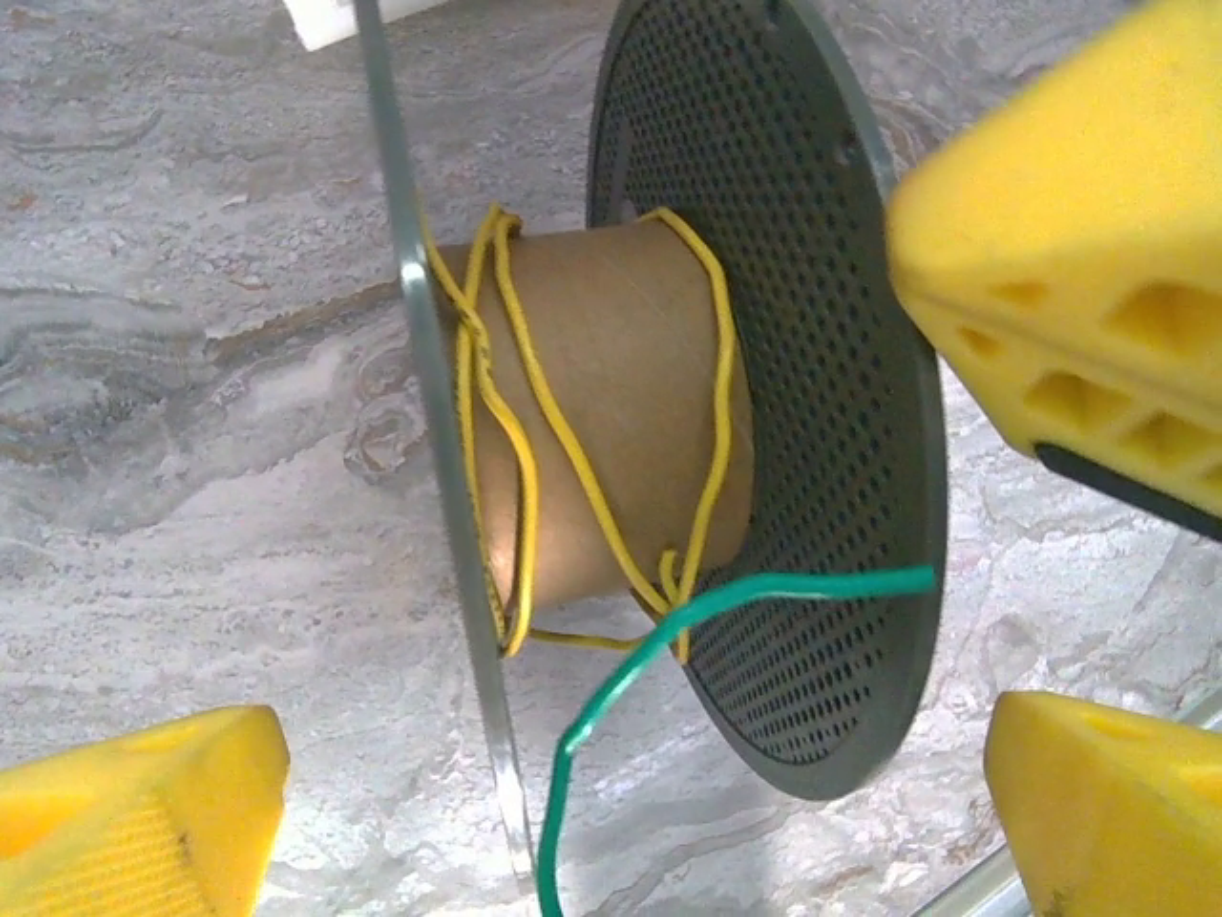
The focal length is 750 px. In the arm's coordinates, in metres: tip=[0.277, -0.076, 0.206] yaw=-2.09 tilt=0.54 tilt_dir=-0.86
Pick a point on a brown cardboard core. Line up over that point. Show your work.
Brown cardboard core: pixel (617, 297)
Going straight down, the gripper lands at: (530, 583)
Gap right in the picture ≈ 0.009 m
Gap up in the picture ≈ 0.072 m
Picture right, in the arm's axes = (cos(yaw), sin(yaw)) = (cos(-2.09), sin(-2.09)) = (-0.496, -0.868)
Picture up, in the arm's axes = (-sin(yaw), cos(yaw)) = (0.868, -0.496)
Move = gap right × picture right + gap up × picture up = 0.009 × (-0.496, -0.868) + 0.072 × (0.868, -0.496) = (0.058, -0.044) m
New position = tip + move = (0.277, -0.076) + (0.058, -0.044) = (0.335, -0.120) m
Length of the move = √(0.058² + (-0.044)²) = 0.073 m
Lined up already (within 0.02 m)? 0.073 ≥ 0.02, so no
